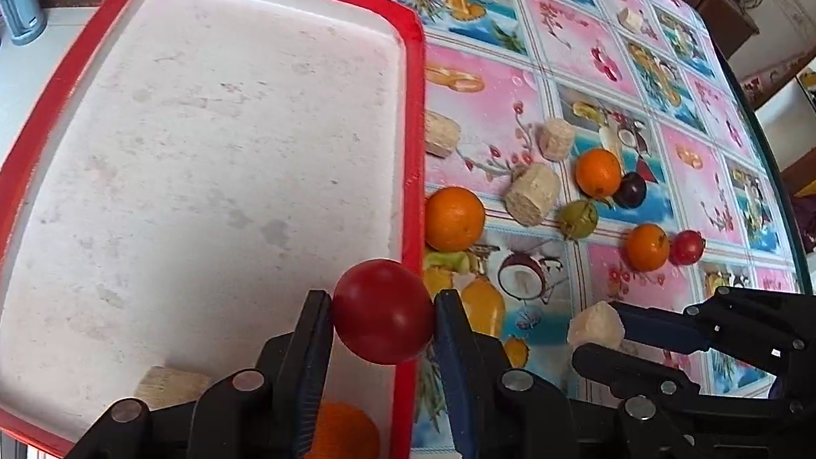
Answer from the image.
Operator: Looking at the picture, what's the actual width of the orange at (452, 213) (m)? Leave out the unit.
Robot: 0.032
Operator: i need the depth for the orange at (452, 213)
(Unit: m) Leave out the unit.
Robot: 0.207
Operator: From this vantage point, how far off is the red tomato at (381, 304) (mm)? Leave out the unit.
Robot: 111
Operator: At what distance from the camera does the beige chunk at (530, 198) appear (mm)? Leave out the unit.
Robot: 230
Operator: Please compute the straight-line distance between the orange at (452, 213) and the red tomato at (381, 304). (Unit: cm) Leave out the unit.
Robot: 10.5
